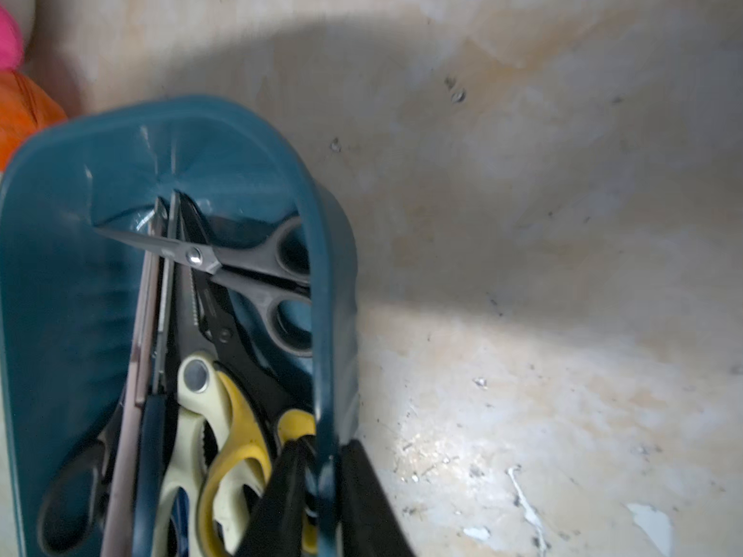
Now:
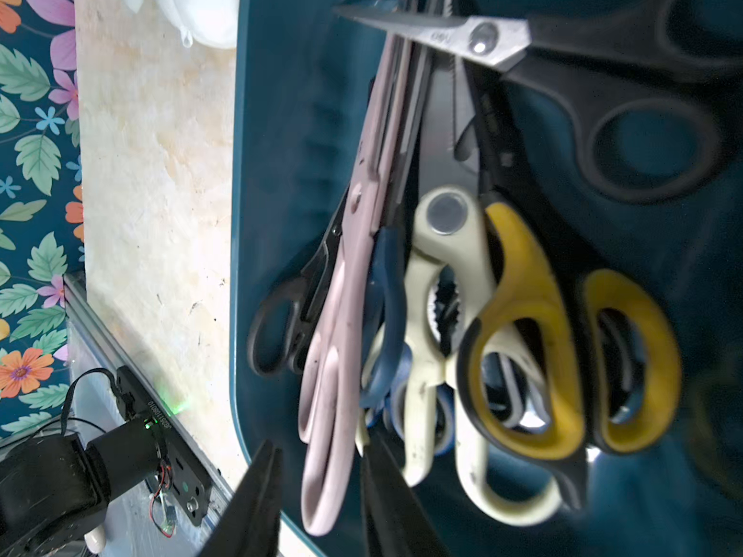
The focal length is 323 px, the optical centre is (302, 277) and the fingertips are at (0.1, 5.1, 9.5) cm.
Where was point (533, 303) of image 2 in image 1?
[246, 447]
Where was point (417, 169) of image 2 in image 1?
[174, 342]
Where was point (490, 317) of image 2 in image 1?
[216, 465]
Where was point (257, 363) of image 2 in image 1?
[49, 544]
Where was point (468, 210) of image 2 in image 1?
[209, 373]
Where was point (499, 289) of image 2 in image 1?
[226, 437]
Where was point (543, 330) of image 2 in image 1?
[261, 464]
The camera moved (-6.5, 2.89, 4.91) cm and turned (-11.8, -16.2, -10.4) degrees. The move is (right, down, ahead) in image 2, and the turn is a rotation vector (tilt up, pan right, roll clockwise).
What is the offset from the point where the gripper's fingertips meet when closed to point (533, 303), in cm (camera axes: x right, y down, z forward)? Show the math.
Same point in image 1: (246, 447)
Lens distortion: small
Corrected for the turn = (246, 447) rotated by (11.8, 16.2, 10.4) degrees = (317, 364)
Shift in x = 317 - 533 = -216 px
Pixels from centre = 317 - 302 = 15 px
Depth = (focal length * move right - pixels from centre * move ahead) / shift = (323 * (-6.5) - 15 * 4.91) / (-216) = (-2099.5 - 73.65) / (-216) = -2173.15 / (-216) = 10.1 cm
Right of the camera = (x - centre x) * depth / focal length = (533 - 302) * 10.1 / 323 = 7.2 cm
Down from the camera = (y - centre y) * depth / focal length = (303 - 277) * 10.1 / 323 = 0.8 cm
Offset = (right, down, depth) - fingertips = (7.2, 0.8, 10.1) - (0.1, 5.1, 9.5) = (7.1, -4.3, 0.6) cm
Would closing now pinch that exact spot? no
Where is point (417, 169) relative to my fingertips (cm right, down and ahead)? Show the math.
Same point in image 1: (174, 342)
Lens distortion: small
Corrected for the turn = (174, 342) rotated by (11.8, 16.2, 10.4) degrees = (269, 258)
Shift in x = 269 - 417 = -148 px
Pixels from centre = 269 - 302 = -33 px
Depth = (focal length * move right - pixels from centre * move ahead) / shift = (323 * (-6.5) - (-33) * 4.91) / (-148) = (-2099.5 - (-162.03)) / (-148) = -1937.47 / (-148) = 13.1 cm
Right of the camera: about 4.7 cm
Down from the camera: about -4.1 cm
Offset = (right, down, depth) - fingertips = (4.7, -4.1, 13.1) - (0.1, 5.1, 9.5) = (4.6, -9.2, 3.6) cm
Would closing now pinch that exact spot? no
